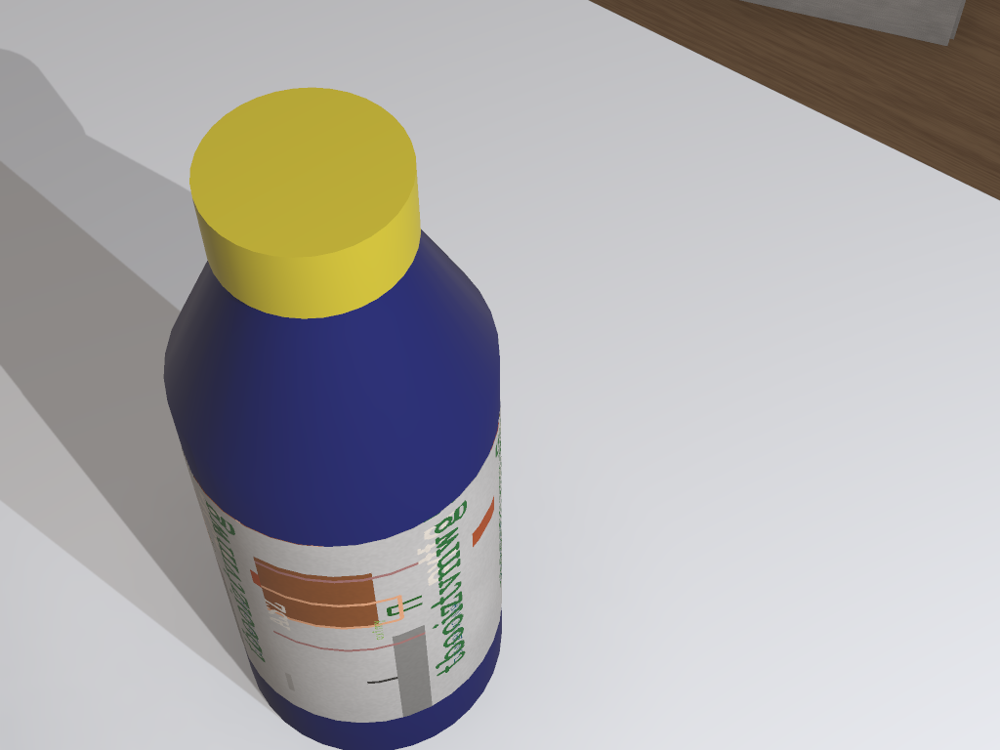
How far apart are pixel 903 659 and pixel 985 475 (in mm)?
49

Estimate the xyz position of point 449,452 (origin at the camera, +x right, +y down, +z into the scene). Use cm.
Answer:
(-0.7, 1.1, 23.7)

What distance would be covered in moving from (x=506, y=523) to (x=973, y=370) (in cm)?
11.3

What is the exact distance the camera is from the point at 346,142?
215mm

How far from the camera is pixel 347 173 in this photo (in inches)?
8.35

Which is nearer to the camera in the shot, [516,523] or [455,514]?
[455,514]

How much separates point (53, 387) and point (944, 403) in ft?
0.66

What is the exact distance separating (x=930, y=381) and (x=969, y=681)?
0.07m

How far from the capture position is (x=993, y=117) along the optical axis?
1501 mm

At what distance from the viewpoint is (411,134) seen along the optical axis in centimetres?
40.6

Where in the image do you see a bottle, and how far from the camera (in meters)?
(341, 423), 0.227 meters

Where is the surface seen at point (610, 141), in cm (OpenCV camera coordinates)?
(2.8, -5.9, 40.4)

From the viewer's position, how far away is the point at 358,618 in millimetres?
265

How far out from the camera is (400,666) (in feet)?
0.93

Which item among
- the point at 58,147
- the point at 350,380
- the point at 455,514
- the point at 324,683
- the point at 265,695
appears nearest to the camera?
the point at 350,380

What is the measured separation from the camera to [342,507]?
0.23 meters

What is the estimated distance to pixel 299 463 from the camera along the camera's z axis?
0.755 feet

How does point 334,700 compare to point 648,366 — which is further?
point 648,366
